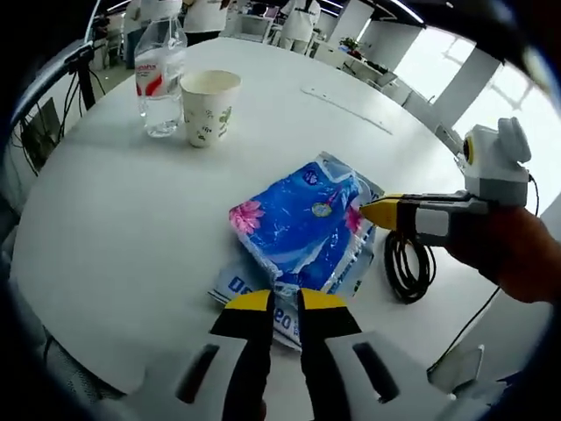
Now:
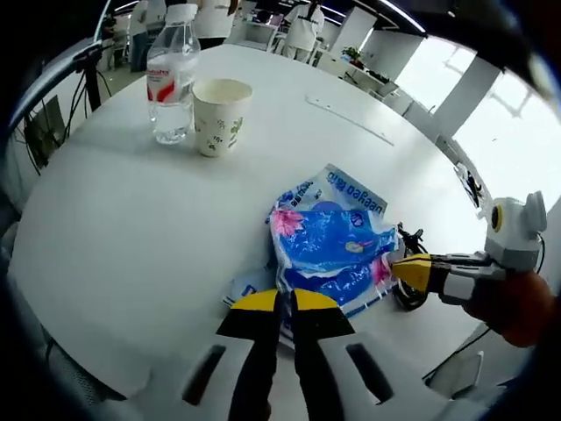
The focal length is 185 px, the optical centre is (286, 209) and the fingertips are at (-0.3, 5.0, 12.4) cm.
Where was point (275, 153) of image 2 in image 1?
[267, 142]
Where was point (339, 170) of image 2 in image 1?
[333, 157]
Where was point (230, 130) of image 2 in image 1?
[218, 119]
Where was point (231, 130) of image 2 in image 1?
[220, 119]
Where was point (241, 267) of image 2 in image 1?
[228, 257]
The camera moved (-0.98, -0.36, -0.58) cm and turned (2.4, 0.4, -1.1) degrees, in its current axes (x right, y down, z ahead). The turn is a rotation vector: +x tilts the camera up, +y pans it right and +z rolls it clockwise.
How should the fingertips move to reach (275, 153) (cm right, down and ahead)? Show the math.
In image 1: (267, 142)
Lens distortion: small
With the camera's turn undone = (267, 142) rotated by (-2.4, -0.4, 1.1) degrees = (267, 150)
Disparity in x = 267 - 275 = -8 px, too small to triangulate
Depth ~ 24.8 cm
Right of the camera = (x - centre x) * depth / focal length = (275 - 286) * 24.8 / 185 = -1.5 cm
Down from the camera = (y - centre y) * depth / focal length = (153 - 209) * 24.8 / 185 = -7.5 cm
Offset = (right, down, depth) - fingertips = (-1.5, -7.5, 24.8) - (-0.3, 5.0, 12.4) = (-1.2, -12.5, 12.4) cm
Between the fingers? no
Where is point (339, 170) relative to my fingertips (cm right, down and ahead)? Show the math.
In image 1: (333, 157)
Lens distortion: small
With the camera's turn undone = (333, 157) rotated by (-2.4, -0.4, 1.1) degrees = (332, 166)
Disparity in x = 332 - 339 = -7 px, too small to triangulate
Depth ~ 23.7 cm
Right of the camera ~ 7.1 cm
Down from the camera ~ -5.2 cm
Offset = (right, down, depth) - fingertips = (7.1, -5.2, 23.7) - (-0.3, 5.0, 12.4) = (7.4, -10.2, 11.3) cm
Between the fingers? no
